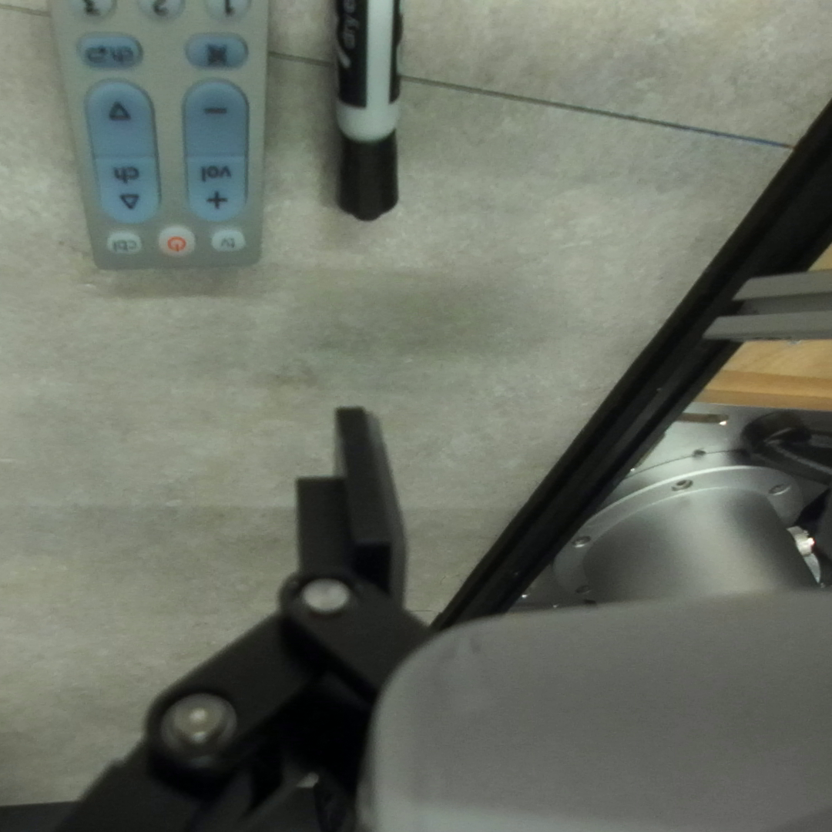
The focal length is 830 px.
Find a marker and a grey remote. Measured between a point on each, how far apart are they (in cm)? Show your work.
Marker: pixel (368, 92), depth ≈ 20.4 cm
Grey remote: pixel (172, 156), depth ≈ 20.6 cm
Difference across the image ≈ 5.1 cm
Depth difference = 20.6 - 20.4 = 0.2 cm
Total distance = √(difference across the image² + depth difference²) = √(5.1² + 0.2²) = 5.1 cm
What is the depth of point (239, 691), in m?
0.099
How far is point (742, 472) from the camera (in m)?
0.404
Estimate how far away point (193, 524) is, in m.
0.374
